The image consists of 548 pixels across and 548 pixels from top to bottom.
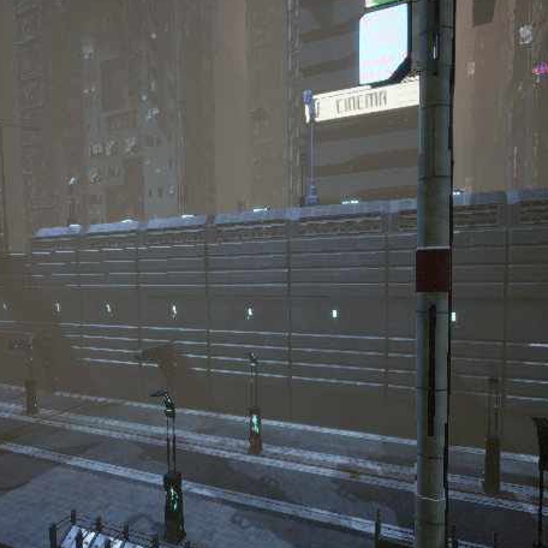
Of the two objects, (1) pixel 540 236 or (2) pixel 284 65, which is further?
(2) pixel 284 65

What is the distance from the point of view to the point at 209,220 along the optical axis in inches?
1091

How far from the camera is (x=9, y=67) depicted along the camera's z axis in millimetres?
64791

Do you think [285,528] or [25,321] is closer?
[285,528]

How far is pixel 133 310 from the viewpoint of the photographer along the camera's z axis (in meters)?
29.2

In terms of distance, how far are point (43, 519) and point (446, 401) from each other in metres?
15.8

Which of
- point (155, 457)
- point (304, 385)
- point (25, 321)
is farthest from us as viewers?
point (25, 321)

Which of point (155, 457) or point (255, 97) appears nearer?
point (155, 457)

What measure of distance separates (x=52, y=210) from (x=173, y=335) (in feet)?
103

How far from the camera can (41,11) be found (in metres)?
48.2

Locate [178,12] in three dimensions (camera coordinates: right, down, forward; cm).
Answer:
(-1103, -2972, 4598)

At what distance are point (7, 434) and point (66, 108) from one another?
1677 inches

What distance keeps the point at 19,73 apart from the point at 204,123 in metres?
23.9

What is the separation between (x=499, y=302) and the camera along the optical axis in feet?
68.4

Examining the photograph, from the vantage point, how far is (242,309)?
2604 centimetres

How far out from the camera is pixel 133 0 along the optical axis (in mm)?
45338

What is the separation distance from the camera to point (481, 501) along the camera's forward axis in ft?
51.9

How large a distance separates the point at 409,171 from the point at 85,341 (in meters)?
30.3

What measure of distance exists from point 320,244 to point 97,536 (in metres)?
18.1

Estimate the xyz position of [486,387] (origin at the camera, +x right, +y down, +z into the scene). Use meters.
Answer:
(11.45, 6.21, 20.77)

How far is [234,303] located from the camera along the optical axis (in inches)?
1033

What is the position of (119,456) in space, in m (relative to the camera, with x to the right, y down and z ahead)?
(-8.39, 9.90, 19.94)

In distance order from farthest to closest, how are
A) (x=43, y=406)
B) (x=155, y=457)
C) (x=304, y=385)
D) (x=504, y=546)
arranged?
(x=43, y=406)
(x=304, y=385)
(x=155, y=457)
(x=504, y=546)
